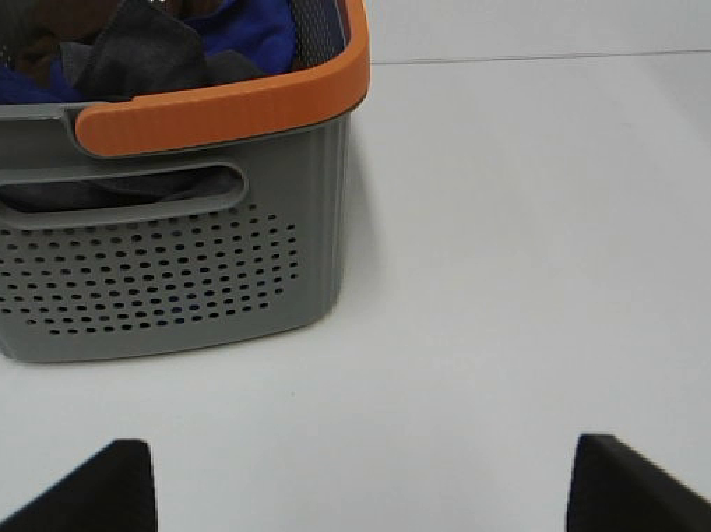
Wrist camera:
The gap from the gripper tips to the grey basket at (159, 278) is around 0.292 metres.
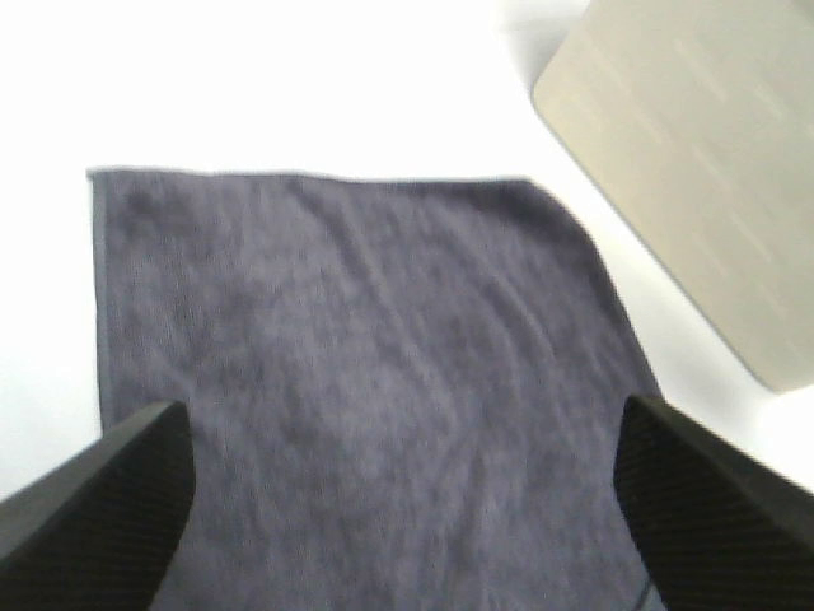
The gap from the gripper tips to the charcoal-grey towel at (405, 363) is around 0.230 metres.
